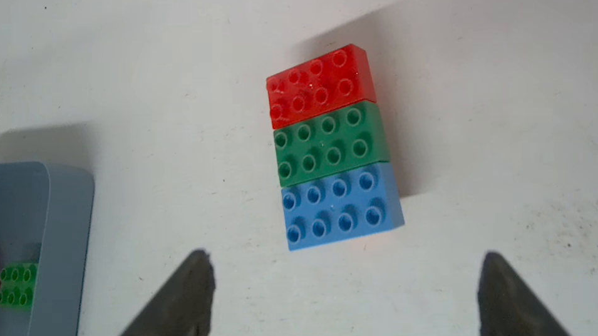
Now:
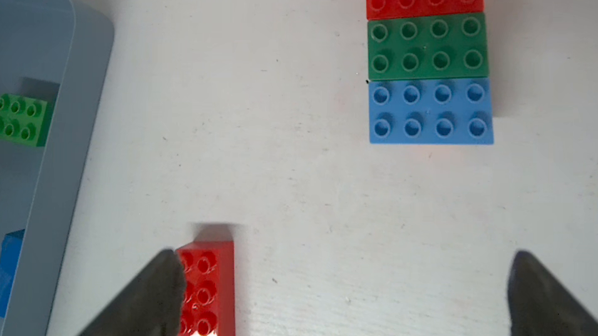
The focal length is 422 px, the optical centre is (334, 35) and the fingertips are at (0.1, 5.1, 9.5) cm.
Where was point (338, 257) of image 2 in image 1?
out of view
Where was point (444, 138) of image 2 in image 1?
[347, 233]
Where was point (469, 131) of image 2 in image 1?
[366, 220]
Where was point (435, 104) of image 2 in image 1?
[335, 199]
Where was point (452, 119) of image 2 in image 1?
[352, 211]
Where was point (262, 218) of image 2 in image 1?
out of view
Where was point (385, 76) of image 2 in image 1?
[291, 181]
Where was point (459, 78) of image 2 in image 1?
[353, 169]
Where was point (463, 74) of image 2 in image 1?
[355, 164]
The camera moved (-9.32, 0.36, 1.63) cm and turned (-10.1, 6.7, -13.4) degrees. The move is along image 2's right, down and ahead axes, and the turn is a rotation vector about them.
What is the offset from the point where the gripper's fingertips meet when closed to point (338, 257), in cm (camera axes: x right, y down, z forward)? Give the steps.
Match in image 1: out of view, so can't triangulate
Depth by eye: about 25.8 cm
Right of the camera: about 0.2 cm
Down from the camera: about 12.7 cm
Offset = (right, down, depth) - fingertips = (0.2, 12.7, 25.8) - (0.1, 5.1, 9.5) = (0.1, 7.6, 16.3) cm
Is that point where the fingertips would close? no
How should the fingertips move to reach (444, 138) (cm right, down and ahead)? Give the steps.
Match in image 1: (347, 233)
Lens distortion: small
Corrected for the turn = (347, 233) rotated by (10.1, -6.7, 13.4) degrees = (263, 142)
Shift in x = 263 - 444 = -181 px
Pixels from centre = 263 - 334 = -71 px
Depth = (focal length * move right - pixels from centre * move ahead) / shift = (422 * (-9.32) - (-71) * 1.63) / (-181) = (-3933.04 - (-115.73)) / (-181) = -3817.31 / (-181) = 21.1 cm
Right of the camera: about 5.5 cm
Down from the camera: about 4.8 cm
Offset = (right, down, depth) - fingertips = (5.5, 4.8, 21.1) - (0.1, 5.1, 9.5) = (5.4, -0.3, 11.6) cm
Is that point where the fingertips would close? no
